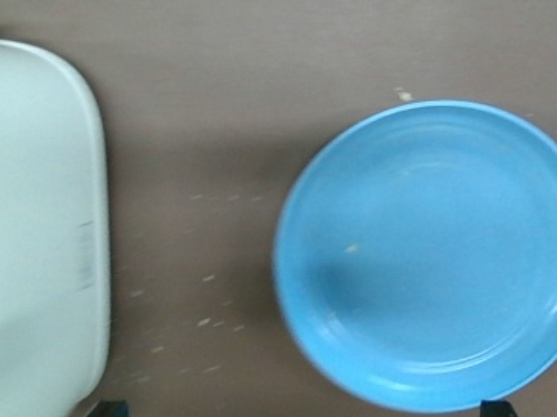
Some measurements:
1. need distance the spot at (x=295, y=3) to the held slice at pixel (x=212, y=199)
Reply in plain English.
I can't find the held slice in this picture.
